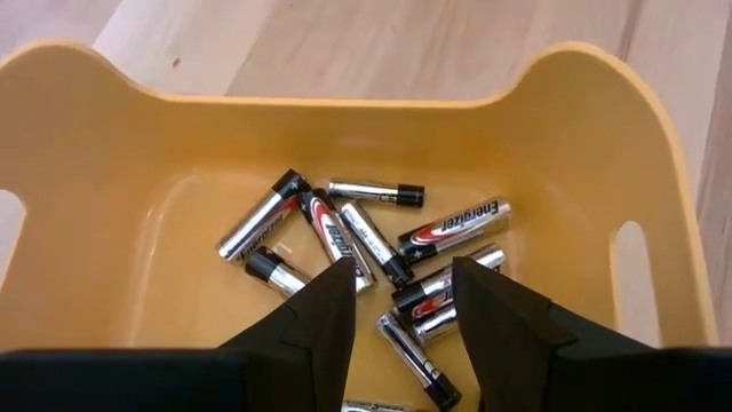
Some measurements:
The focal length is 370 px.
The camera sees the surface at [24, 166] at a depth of 128 millimetres.
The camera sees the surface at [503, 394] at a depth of 76 millimetres.
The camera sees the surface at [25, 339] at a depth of 132 millimetres.
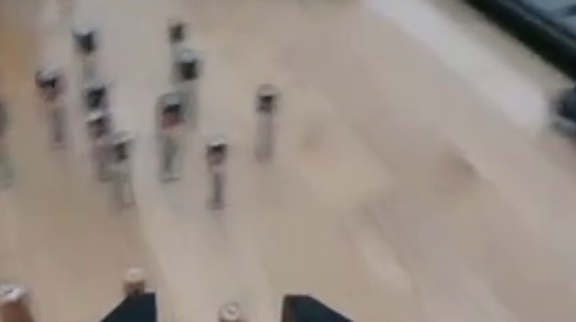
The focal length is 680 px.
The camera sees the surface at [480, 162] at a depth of 408 millimetres.
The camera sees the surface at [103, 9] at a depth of 540 millimetres.
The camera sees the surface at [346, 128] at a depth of 427 millimetres.
